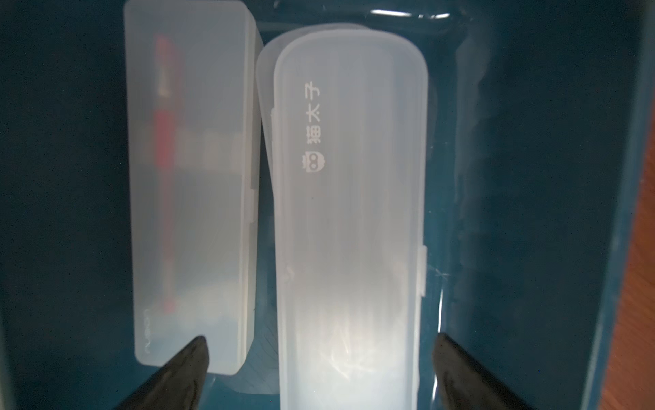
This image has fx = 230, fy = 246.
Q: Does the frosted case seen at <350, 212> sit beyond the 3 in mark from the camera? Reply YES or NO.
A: YES.
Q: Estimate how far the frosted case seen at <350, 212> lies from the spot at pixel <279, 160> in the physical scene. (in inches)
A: 1.8 in.
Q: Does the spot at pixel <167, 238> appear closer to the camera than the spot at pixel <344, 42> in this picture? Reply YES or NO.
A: NO.
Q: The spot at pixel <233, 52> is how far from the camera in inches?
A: 5.0 in.
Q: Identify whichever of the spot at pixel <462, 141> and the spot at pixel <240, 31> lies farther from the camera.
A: The spot at pixel <462, 141>.
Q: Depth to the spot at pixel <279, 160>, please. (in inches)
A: 4.8 in.
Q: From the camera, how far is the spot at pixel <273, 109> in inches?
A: 4.7 in.
